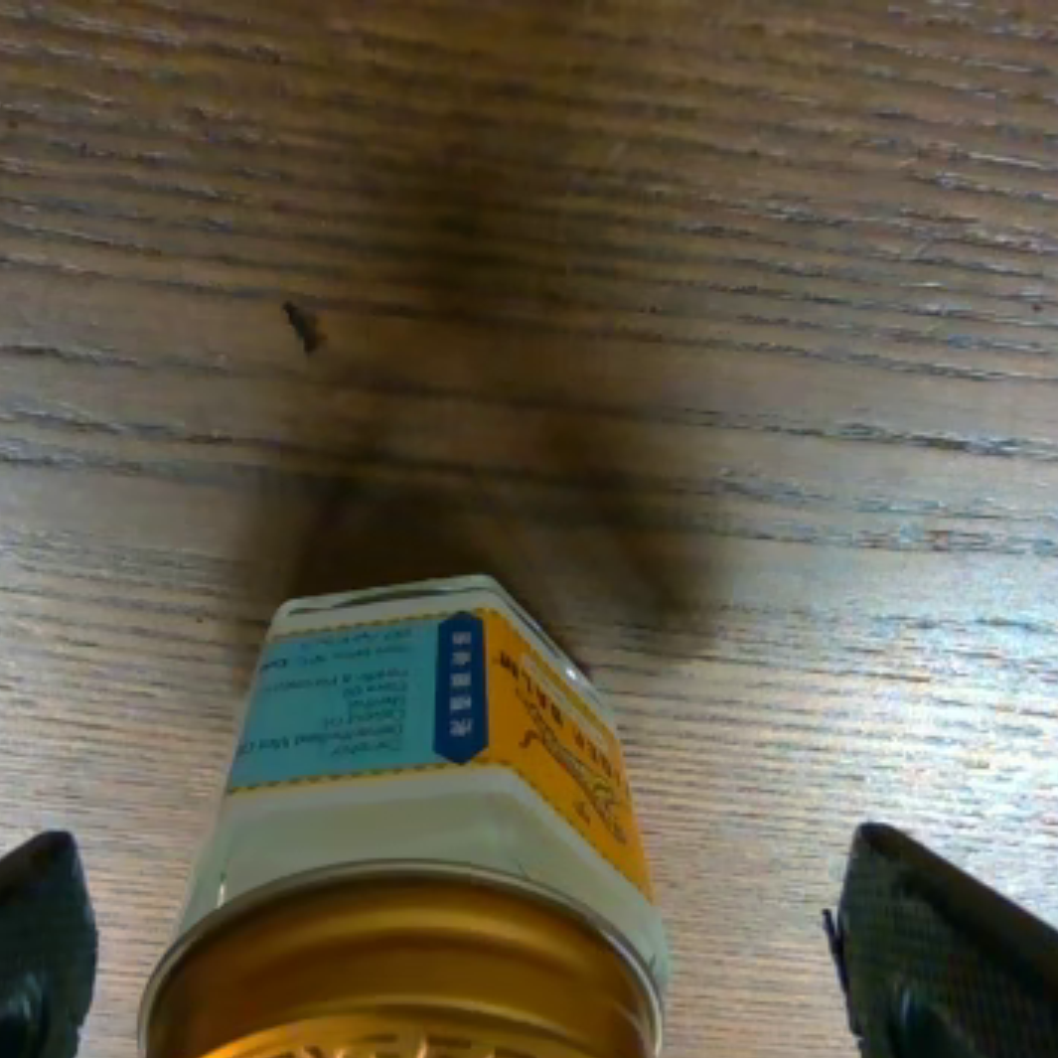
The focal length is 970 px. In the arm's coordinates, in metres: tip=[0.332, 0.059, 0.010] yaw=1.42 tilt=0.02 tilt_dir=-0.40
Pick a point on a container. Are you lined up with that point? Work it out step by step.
Container: pixel (421, 922)
Where the gripper would land: (464, 741)
Gap right in the image ≈ -0.002 m
Gap up in the image ≈ 0.021 m (measured in the arm's xy plane; from this camera angle, the point appears below the landing spot)
Image right, in the arm's axes = (cos(yaw), sin(yaw)) = (cos(1.42), sin(1.42)) = (0.150, 0.989)
Image up, in the arm's axes = (-sin(yaw), cos(yaw)) = (-0.989, 0.150)
Move = gap right × image right + gap up × image up = -0.002 × (0.150, 0.989) + 0.021 × (-0.989, 0.150) = (-0.021, 0.001) m
Goal = tip + move = (0.332, 0.059) + (-0.021, 0.001) = (0.311, 0.060) m
Length of the move = √((-0.021)² + 0.001²) = 0.021 m
Lined up (within 0.02 m)? 0.021 ≥ 0.02, so no
